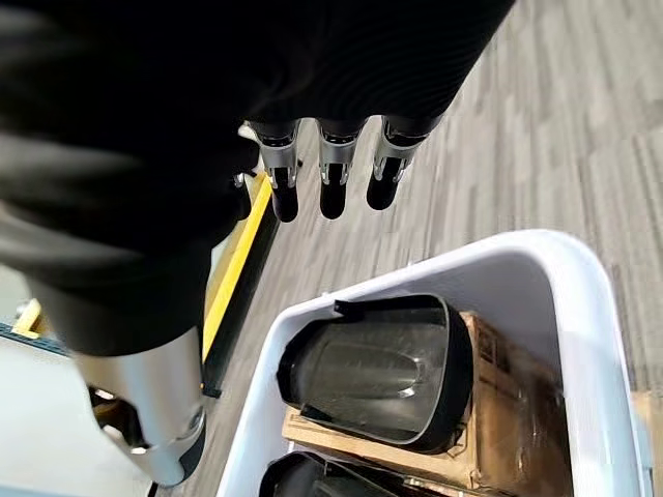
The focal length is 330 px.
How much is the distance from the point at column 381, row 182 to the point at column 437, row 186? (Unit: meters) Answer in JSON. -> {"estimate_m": 0.863}
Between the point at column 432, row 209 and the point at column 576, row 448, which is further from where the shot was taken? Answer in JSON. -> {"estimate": "point at column 432, row 209"}
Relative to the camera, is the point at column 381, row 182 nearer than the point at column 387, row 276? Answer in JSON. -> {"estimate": true}
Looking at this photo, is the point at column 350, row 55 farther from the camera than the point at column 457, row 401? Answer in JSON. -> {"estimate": false}
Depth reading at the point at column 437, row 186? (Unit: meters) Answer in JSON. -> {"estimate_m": 0.942}
